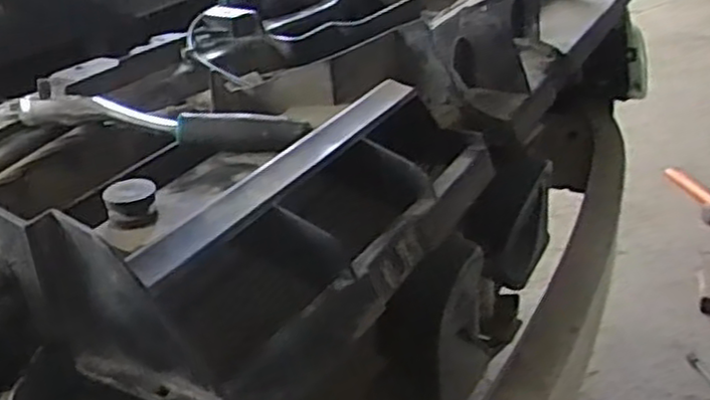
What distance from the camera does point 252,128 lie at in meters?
0.36

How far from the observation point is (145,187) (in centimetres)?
30.6

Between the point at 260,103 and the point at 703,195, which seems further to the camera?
the point at 703,195

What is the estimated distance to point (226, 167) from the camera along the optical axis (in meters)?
0.35

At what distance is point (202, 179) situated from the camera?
1.123ft

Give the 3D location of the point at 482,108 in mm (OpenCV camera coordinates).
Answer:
(80, -58, 461)

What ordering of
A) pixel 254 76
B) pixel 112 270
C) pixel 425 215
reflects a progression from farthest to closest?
pixel 254 76 → pixel 425 215 → pixel 112 270

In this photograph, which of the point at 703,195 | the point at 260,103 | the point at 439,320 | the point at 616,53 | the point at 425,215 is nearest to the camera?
the point at 425,215

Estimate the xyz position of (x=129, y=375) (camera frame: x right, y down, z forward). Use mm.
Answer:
(-78, 60, 244)

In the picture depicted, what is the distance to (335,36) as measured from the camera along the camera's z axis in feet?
1.80

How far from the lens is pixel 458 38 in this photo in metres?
0.49

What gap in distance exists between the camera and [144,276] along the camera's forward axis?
245 mm

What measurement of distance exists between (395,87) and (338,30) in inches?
6.32

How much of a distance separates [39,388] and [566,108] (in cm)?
93.2

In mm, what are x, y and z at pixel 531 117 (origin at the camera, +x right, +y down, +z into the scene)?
(113, -53, 473)

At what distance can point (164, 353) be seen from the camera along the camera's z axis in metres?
0.24

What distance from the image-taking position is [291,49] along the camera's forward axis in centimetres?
52.9

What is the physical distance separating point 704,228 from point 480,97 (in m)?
1.87

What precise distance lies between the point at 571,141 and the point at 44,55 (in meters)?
0.71

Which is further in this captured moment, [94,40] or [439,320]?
[94,40]

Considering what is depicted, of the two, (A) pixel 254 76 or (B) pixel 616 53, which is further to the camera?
(B) pixel 616 53

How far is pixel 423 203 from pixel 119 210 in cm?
14.1

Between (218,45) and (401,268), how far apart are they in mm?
258
